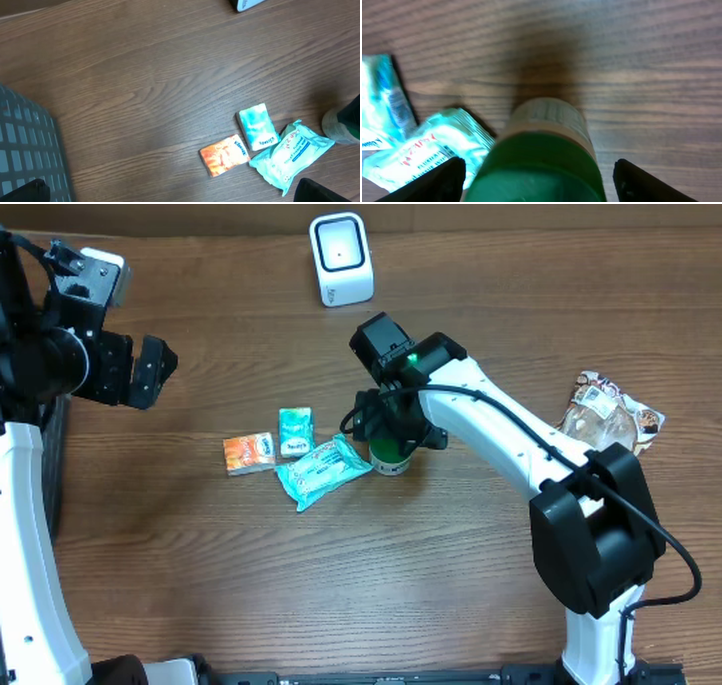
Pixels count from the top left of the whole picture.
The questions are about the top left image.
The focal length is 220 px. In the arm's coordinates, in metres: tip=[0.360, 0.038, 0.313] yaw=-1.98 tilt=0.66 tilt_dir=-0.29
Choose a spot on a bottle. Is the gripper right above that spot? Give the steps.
Bottle: at (342, 124)
Going straight down, the gripper lands at: (178, 165)
Error right in the image ≈ 0.258 m
Error up in the image ≈ 0.068 m
Image right, in the arm's axes = (cos(yaw), sin(yaw)) = (cos(-1.98), sin(-1.98)) = (-0.398, -0.917)
Image up, in the arm's axes = (-sin(yaw), cos(yaw)) = (0.917, -0.398)
Move = error right * image right + error up * image up = 0.258 * (-0.398, -0.917) + 0.068 * (0.917, -0.398) = (-0.040, -0.264) m
Target = tip + move = (0.360, 0.038) + (-0.040, -0.264) = (0.320, -0.226) m
Distance to move = sqrt((-0.040)^2 + (-0.264)^2) = 0.267 m
Lined up (within 0.02 m)? 0.267 >= 0.02, so no
